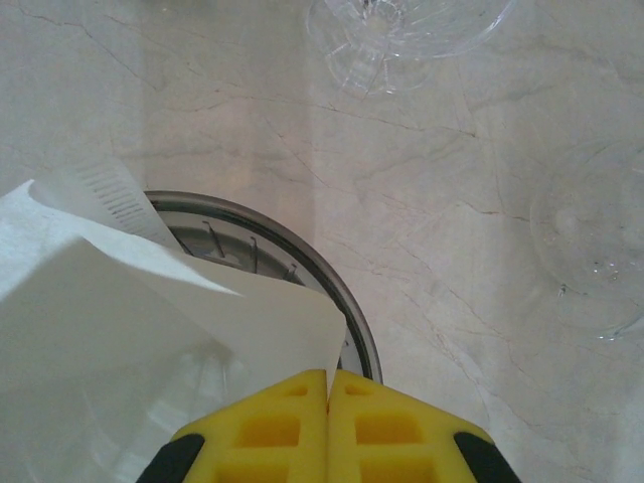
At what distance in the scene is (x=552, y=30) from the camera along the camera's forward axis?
0.27 metres

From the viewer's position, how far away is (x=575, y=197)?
0.28 meters

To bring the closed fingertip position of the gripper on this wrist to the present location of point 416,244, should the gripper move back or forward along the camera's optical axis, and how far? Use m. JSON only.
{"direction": "forward", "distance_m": 0.173}

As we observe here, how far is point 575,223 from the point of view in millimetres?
275

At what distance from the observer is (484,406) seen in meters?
0.27

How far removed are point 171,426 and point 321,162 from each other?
17.7cm

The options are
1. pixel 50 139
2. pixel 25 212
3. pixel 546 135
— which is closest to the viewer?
pixel 25 212

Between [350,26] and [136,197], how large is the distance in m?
0.22

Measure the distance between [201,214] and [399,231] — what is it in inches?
7.38

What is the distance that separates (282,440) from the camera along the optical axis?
0.237ft

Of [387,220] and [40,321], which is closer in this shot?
[40,321]

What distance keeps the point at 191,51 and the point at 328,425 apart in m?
0.25

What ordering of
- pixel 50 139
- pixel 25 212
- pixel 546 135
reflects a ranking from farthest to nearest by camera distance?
pixel 546 135
pixel 50 139
pixel 25 212

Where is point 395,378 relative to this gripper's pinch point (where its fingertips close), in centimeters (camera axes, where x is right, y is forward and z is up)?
(5.1, 17.3, -5.6)

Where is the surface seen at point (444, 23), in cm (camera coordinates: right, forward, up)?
(8.6, 26.6, 14.9)

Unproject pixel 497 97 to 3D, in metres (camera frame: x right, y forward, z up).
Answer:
(0.124, 0.270, 0.100)

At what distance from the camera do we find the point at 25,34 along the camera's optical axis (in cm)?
24.2

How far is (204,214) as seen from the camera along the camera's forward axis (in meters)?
0.10

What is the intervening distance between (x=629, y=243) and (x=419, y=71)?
0.633 feet

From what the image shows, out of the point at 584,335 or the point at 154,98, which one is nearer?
the point at 154,98

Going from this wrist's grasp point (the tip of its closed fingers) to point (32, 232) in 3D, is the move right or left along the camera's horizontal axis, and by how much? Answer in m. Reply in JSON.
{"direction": "left", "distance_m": 0.066}

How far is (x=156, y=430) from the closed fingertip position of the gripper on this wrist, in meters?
0.08

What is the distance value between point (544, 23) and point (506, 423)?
0.28 meters

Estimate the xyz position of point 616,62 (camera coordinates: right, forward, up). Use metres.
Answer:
(0.211, 0.277, 0.127)

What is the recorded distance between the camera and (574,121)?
0.28 m

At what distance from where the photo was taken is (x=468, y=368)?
0.27 metres
